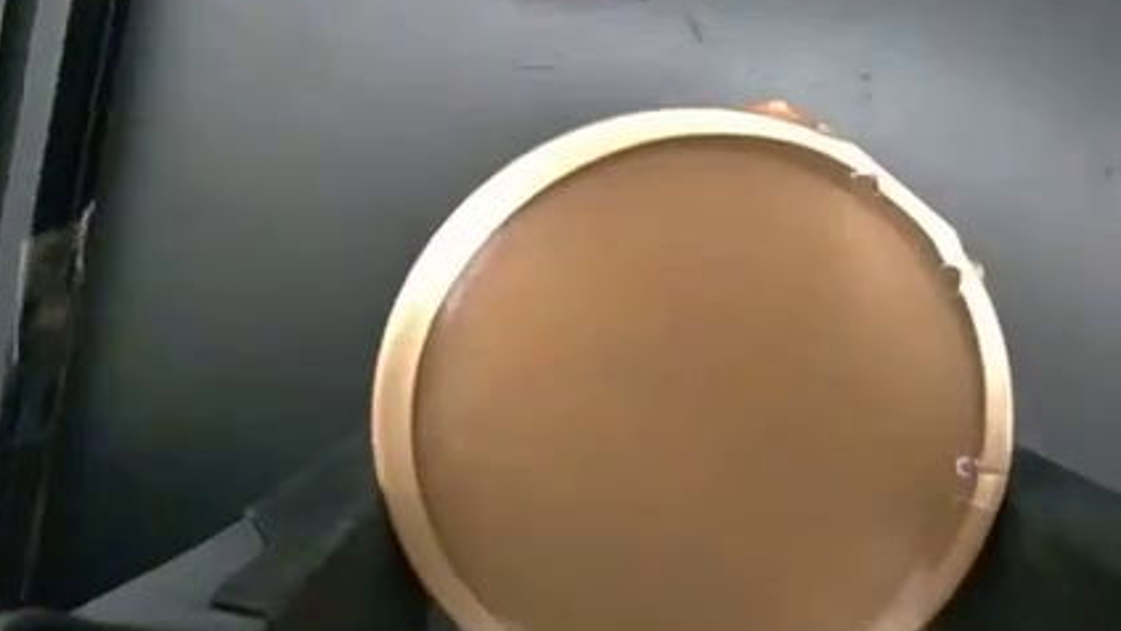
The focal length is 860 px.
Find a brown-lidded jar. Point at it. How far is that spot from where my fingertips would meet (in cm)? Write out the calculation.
Where the fingertips would meet: pixel (662, 450), depth ~ 11.0 cm
Brown-lidded jar: pixel (695, 399), depth ~ 8.5 cm
Forward = object depth - fingertip depth = 8.5 - 11.0 = -2.5 cm
Right of the fingertips ~ 0.1 cm
Down from the fingertips ~ -0.9 cm
Straight-line distance = sqrt(forward**2 + right**2 + down**2) = sqrt((-2.5)**2 + 0.1**2 + (-0.9)**2) = 2.7 cm
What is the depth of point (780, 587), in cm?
8.7
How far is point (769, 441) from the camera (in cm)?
8.5
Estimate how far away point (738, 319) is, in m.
0.084
